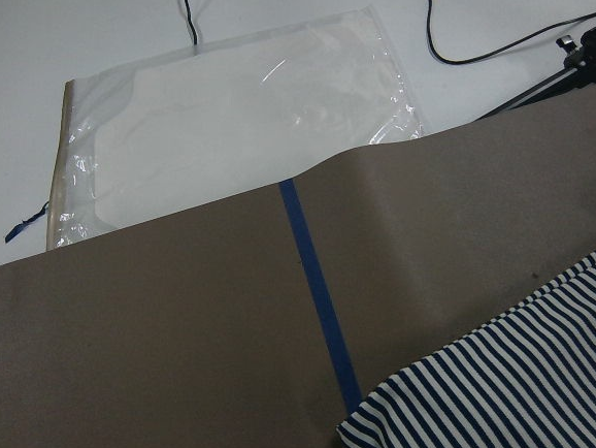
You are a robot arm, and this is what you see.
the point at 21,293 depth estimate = 318 mm.
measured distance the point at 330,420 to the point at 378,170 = 160 mm.
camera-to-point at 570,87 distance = 437 mm.
